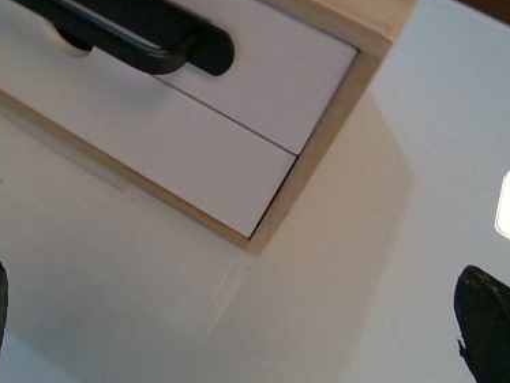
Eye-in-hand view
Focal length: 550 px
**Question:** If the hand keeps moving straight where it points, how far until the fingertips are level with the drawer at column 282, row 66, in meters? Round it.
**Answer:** 0.18 m

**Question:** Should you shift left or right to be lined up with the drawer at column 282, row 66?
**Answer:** right

